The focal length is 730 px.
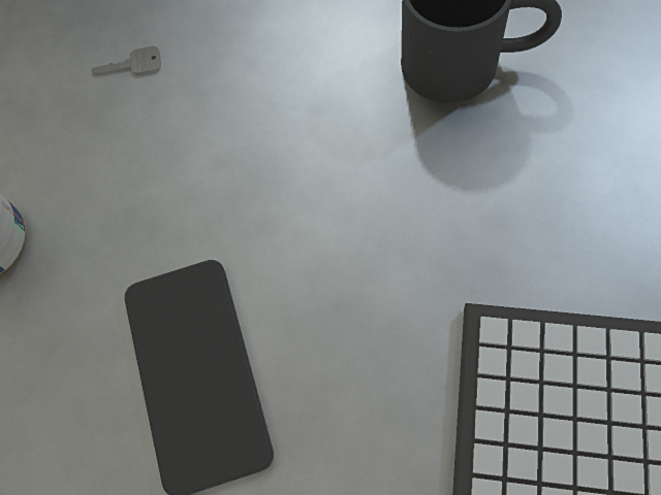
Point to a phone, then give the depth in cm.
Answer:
(196, 380), 45.2 cm

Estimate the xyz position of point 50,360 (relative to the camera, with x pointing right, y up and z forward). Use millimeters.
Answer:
(-183, -74, 473)

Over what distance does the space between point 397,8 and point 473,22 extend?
0.206ft

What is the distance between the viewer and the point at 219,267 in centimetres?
48.0

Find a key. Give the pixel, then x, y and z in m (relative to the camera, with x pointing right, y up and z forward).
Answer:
(135, 63), at (-0.150, 0.142, 0.558)

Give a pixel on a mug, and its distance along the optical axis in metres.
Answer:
[463, 51], 0.472 metres

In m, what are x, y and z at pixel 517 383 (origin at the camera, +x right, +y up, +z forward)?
(0.110, -0.079, 0.427)

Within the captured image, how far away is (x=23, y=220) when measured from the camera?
1.672ft

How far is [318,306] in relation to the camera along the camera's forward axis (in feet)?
1.552

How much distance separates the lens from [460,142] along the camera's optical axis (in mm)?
513

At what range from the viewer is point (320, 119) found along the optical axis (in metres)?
0.529

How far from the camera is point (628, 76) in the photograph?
20.59 inches

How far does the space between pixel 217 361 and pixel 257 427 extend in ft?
0.161

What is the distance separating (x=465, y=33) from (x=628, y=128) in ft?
0.465

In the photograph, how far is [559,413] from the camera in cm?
41.9

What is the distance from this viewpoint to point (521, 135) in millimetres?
511
